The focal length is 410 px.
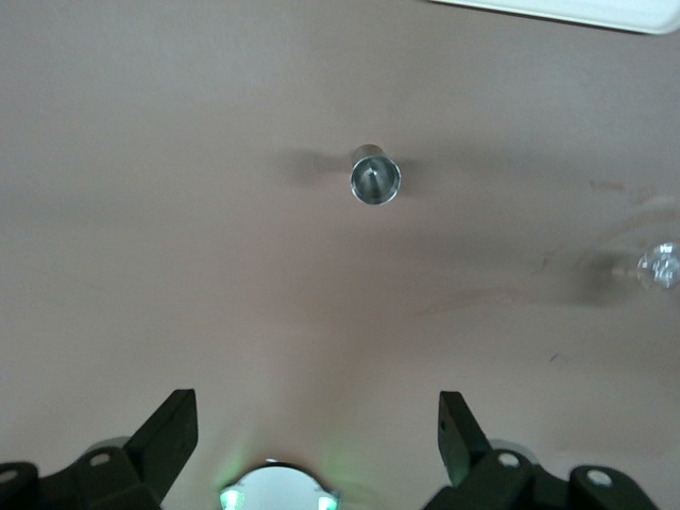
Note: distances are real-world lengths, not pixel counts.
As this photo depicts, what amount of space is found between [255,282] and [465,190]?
296mm

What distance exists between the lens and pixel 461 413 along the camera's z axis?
130 millimetres

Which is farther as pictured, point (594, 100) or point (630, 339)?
point (630, 339)

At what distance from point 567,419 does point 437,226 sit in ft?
1.30

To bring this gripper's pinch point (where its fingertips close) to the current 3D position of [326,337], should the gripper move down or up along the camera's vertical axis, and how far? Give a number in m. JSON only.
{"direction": "down", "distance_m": 0.048}

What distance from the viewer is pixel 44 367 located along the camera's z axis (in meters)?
0.60

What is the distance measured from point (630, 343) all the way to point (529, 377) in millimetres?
151

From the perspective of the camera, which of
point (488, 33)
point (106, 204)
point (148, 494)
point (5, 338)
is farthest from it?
point (5, 338)

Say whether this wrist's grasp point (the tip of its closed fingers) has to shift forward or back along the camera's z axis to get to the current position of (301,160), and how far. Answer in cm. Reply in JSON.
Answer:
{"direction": "forward", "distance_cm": 32.9}

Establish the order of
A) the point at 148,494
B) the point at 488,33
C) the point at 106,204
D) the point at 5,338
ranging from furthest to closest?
1. the point at 5,338
2. the point at 106,204
3. the point at 488,33
4. the point at 148,494

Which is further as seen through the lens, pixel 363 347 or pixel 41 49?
pixel 363 347

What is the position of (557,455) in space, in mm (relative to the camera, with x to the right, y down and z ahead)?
(353, 323, 674)

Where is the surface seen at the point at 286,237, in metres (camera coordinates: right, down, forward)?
(-0.073, -0.028, 0.529)

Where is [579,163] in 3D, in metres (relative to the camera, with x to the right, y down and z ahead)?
(0.288, -0.117, 0.498)

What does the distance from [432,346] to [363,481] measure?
0.933 ft

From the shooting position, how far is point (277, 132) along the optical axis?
0.48 m

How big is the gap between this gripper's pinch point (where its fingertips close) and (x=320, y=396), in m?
0.48

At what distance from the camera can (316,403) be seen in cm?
62.7

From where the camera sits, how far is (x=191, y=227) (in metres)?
0.52

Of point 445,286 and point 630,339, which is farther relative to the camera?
point 630,339

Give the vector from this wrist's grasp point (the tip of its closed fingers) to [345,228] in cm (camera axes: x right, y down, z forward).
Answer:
(1.4, -10.1, 36.1)

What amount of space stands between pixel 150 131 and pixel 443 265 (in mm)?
397

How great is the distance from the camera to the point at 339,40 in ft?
1.46

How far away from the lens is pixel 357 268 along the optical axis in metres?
0.55

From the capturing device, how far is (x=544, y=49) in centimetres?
45.1

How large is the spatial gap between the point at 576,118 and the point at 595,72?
5.0 centimetres

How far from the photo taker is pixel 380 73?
18.06 inches
